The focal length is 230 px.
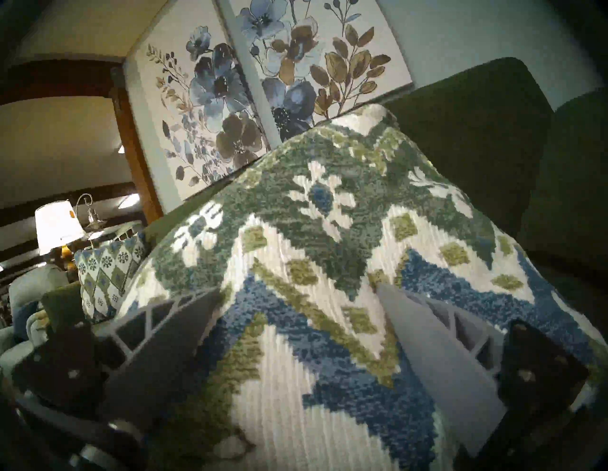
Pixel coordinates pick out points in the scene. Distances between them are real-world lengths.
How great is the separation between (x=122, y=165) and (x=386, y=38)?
442.3cm

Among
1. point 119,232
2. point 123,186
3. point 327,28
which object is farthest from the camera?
point 119,232

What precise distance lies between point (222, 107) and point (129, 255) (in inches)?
35.37

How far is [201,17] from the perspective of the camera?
106.8 centimetres

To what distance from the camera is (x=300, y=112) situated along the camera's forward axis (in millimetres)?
1009

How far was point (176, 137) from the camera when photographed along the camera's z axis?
1.406m

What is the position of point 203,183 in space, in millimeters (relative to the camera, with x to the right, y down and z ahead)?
(-607, -313, 1412)

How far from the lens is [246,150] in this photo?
119.6 cm

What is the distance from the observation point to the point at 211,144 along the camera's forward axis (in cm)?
128.7

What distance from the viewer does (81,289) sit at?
3.171 ft

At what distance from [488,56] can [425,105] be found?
1.710 ft

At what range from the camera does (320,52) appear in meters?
0.886

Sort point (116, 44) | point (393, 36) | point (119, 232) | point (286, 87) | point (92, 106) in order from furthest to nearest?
point (119, 232) → point (92, 106) → point (116, 44) → point (286, 87) → point (393, 36)

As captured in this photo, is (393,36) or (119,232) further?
(119,232)

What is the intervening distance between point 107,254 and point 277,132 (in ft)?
3.359

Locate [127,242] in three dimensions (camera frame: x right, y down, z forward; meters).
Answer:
(-0.861, 0.046, 1.061)

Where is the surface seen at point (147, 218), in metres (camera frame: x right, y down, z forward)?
(-1.255, -0.123, 1.791)

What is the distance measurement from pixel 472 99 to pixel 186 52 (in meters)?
1.504

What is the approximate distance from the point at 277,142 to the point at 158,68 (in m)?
1.067

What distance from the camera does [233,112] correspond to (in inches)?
45.80

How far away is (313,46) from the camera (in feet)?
2.915

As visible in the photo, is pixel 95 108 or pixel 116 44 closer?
pixel 116 44

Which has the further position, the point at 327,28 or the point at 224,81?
the point at 224,81
